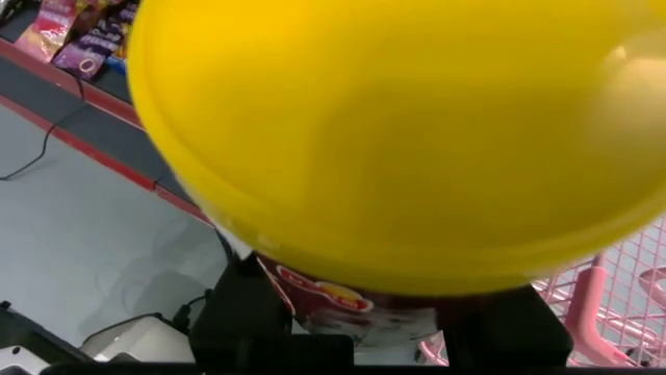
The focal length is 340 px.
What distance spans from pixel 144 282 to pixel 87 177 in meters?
0.431

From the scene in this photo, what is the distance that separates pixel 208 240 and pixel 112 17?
636mm

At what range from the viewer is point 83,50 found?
29.04 inches

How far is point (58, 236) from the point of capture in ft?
3.596

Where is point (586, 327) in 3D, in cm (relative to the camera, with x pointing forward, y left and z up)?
(30.8, -22.8, -12.2)

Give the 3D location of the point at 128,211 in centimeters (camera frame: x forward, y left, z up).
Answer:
(111.4, 65.7, -7.0)

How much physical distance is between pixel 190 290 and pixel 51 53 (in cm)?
68.1

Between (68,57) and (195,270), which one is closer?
(68,57)

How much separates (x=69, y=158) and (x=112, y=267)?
436mm

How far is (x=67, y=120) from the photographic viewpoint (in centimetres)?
115.3

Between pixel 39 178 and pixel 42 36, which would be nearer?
pixel 42 36

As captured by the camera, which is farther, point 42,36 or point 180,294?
point 180,294

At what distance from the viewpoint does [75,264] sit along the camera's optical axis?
1.065 m

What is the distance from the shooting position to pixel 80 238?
109.2cm

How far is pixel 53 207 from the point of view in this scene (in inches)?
44.46

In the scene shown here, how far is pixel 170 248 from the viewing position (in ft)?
3.502

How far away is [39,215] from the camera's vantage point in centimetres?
112.3
